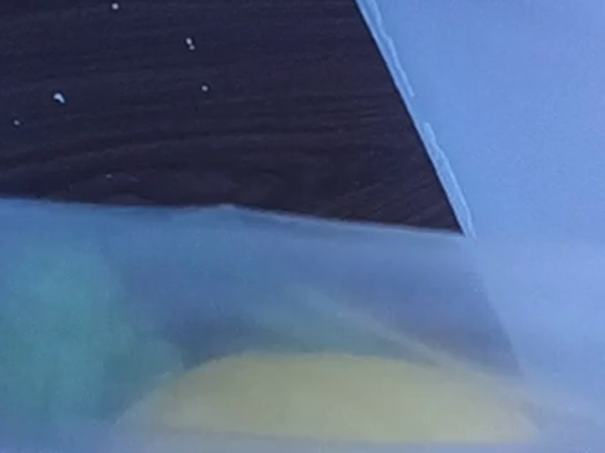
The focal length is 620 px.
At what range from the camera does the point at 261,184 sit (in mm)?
410

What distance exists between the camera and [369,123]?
1.679 ft

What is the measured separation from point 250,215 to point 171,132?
7.2 centimetres

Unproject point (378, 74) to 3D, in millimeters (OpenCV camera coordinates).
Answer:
(69, -139, 548)

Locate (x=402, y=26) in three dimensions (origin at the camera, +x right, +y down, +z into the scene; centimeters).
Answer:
(10.1, -20.5, 60.3)

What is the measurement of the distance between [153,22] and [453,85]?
0.311m

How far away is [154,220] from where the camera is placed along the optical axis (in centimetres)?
34.4

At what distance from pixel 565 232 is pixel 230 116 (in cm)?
32.3

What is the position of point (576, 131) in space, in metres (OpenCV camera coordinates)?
(0.244, -0.085, 0.508)

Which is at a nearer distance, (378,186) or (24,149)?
(24,149)

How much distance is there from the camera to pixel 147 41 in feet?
1.266

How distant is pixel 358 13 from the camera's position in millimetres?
557

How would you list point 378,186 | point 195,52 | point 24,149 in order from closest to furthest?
1. point 24,149
2. point 195,52
3. point 378,186

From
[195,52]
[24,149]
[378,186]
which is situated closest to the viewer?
[24,149]

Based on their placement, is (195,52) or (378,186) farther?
(378,186)

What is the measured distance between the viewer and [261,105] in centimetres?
43.4

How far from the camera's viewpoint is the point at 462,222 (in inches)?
22.55

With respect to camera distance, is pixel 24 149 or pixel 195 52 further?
pixel 195 52

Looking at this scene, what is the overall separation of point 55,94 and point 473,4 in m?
0.398

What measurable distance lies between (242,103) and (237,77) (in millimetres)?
21

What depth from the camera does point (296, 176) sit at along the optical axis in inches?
17.05

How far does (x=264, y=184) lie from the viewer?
0.411 metres

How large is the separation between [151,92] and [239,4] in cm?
13.1
